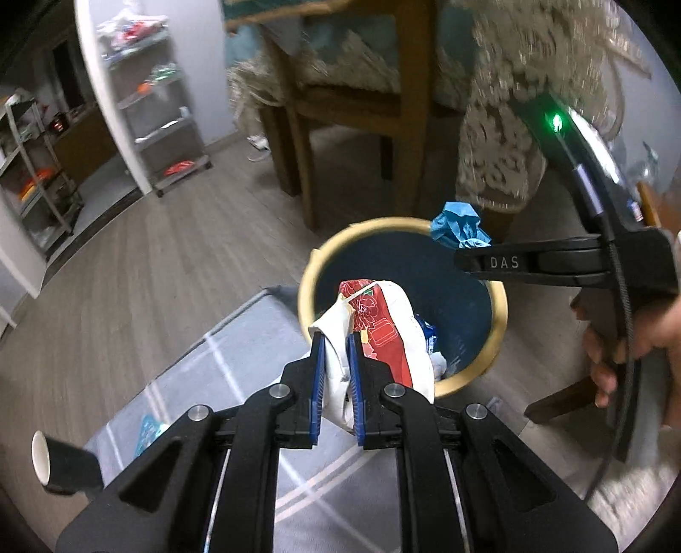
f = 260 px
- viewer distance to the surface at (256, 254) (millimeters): 741
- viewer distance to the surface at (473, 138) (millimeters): 262
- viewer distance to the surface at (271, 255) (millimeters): 732
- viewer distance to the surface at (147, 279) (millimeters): 738
